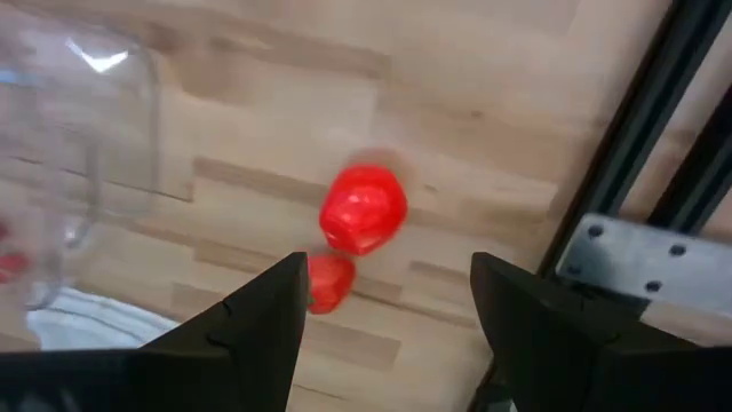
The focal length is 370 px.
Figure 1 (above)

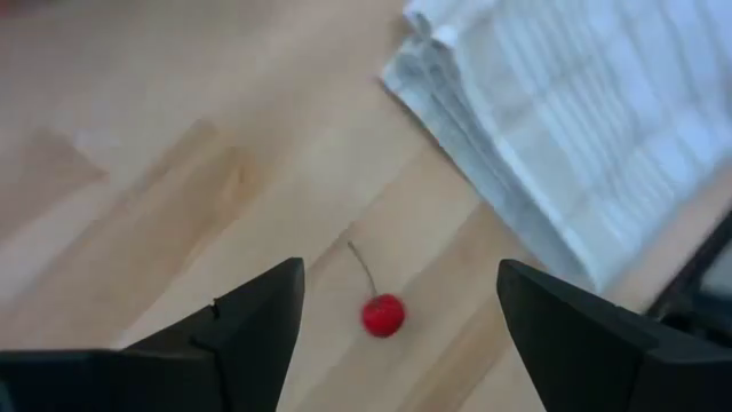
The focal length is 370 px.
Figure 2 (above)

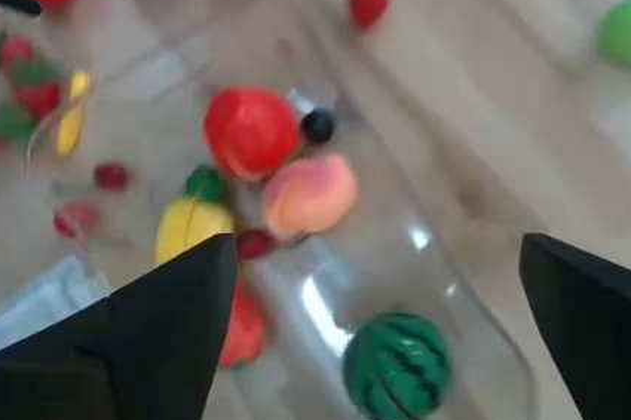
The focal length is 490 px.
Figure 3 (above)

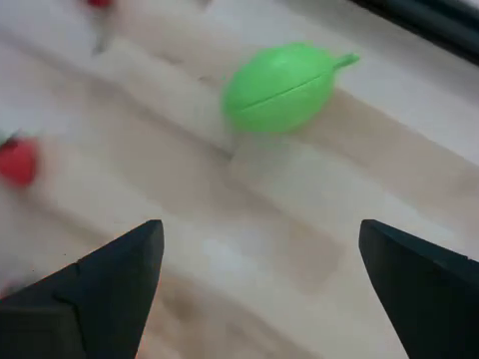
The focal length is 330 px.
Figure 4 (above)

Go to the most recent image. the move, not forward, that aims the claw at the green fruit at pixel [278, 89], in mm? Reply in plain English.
The lateral and vertical move bringing the gripper in line with the green fruit at pixel [278, 89] is 11 mm right and 39 mm up.
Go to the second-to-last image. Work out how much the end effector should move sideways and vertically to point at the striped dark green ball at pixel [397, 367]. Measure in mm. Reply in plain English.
To center the striped dark green ball at pixel [397, 367] on the tool axis, the gripper moves 16 mm right and 128 mm down.
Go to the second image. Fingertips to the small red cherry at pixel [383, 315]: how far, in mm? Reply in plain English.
The gap between the jaw tips and the small red cherry at pixel [383, 315] is about 103 mm.
